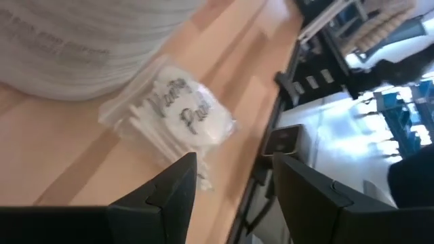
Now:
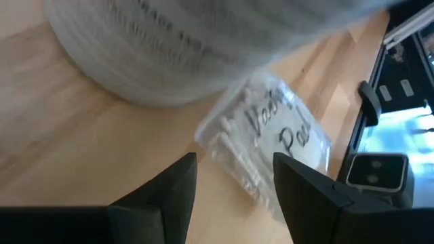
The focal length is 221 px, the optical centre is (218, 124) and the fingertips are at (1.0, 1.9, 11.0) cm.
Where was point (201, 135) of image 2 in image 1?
[106, 118]
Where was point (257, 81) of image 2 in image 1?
[164, 75]
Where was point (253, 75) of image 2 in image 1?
[162, 71]
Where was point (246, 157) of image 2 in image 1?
[154, 134]
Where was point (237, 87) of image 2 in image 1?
[144, 80]
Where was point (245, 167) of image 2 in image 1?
[155, 142]
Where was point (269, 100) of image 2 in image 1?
[171, 88]
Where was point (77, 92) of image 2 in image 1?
out of view
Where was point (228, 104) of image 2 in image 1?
[134, 94]
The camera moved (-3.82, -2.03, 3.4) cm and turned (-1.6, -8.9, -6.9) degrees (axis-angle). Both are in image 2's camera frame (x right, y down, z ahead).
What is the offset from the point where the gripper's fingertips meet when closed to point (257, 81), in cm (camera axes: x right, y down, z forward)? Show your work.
In image 1: (164, 75)
Lens distortion: small
Corrected for the turn = (164, 75) rotated by (1.6, 8.9, 6.9) degrees = (205, 66)
Parallax in x = 205 − 257 = -52 px
Pixels from centre = 205 − 218 = -13 px
Depth = (focal length × move right − pixels from centre × move ahead) ÷ parallax = (221 × (-3.82) − (-13) × 3.4) ÷ (-52) = (-844.22 − (-44.2)) ÷ (-52) = -800.02 ÷ (-52) = 15.4 cm
Right of the camera = (x − centre x) × depth ÷ focal length = (257 − 218) × 15.4 ÷ 221 = 2.7 cm
Down from the camera = (y − centre y) × depth ÷ focal length = (81 − 124) × 15.4 ÷ 221 = -3.0 cm
Offset = (right, down, depth) − fingertips = (2.7, -3.0, 15.4) − (1.0, 1.9, 11.0) = (1.7, -4.9, 4.4) cm
Would the fingertips close on that exact spot? no
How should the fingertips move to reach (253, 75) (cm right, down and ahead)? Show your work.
In image 1: (162, 71)
Lens distortion: small
Corrected for the turn = (162, 71) rotated by (1.6, 8.9, 6.9) degrees = (204, 62)
Parallax in x = 204 − 253 = -49 px
Pixels from centre = 204 − 218 = -14 px
Depth = (focal length × move right − pixels from centre × move ahead) ÷ parallax = (221 × (-3.82) − (-14) × 3.4) ÷ (-49) = (-844.22 − (-47.6)) ÷ (-49) = -796.62 ÷ (-49) = 16.3 cm
Right of the camera = (x − centre x) × depth ÷ focal length = (253 − 218) × 16.3 ÷ 221 = 2.6 cm
Down from the camera = (y − centre y) × depth ÷ focal length = (75 − 124) × 16.3 ÷ 221 = -3.6 cm
Offset = (right, down, depth) − fingertips = (2.6, -3.6, 16.3) − (1.0, 1.9, 11.0) = (1.6, -5.5, 5.3) cm
Would the fingertips close on that exact spot? no
